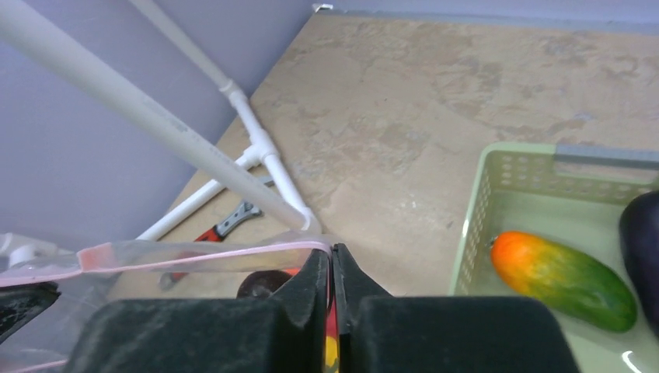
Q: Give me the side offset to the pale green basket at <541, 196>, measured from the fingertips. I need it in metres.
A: right: 0.236
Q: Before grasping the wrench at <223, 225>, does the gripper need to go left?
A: yes
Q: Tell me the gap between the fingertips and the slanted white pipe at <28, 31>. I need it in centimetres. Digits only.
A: 21.1
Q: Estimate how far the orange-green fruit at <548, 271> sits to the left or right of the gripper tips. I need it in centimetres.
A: right: 19.1
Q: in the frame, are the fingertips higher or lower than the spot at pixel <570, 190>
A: lower
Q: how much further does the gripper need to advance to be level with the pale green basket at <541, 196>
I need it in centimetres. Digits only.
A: 17.4
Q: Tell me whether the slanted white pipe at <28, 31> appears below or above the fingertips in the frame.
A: above
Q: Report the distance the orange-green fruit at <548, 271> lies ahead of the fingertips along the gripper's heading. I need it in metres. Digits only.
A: 0.069
